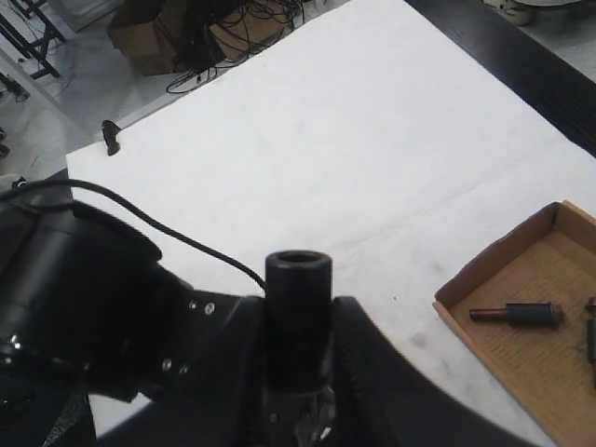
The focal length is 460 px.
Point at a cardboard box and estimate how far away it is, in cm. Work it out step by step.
Pixel: (145, 28)
Endpoints: (110, 37), (181, 37)
Size in the image = 181 - 110 = 71 px
Physical size ≈ 29.8 cm
Depth = focal length · physical size / size in the image = 460 · 29.8 / 71 = 193.1 cm
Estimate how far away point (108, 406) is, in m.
0.504
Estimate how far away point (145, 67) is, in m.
2.129
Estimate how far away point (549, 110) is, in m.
0.520
